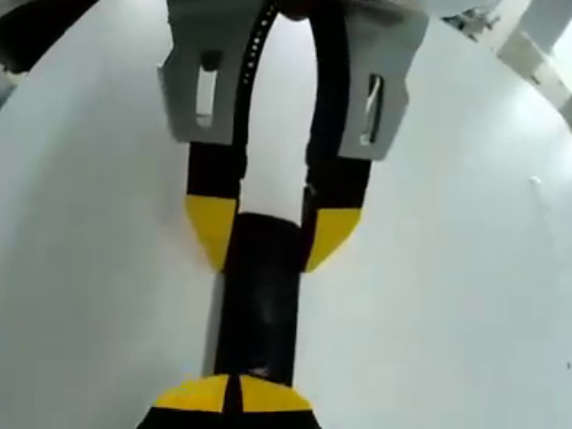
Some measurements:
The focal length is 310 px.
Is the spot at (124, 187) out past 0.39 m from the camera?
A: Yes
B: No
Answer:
B
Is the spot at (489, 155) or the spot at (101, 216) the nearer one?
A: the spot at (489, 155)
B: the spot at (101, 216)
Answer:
B
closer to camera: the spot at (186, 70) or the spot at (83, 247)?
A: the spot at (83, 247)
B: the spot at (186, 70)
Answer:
B
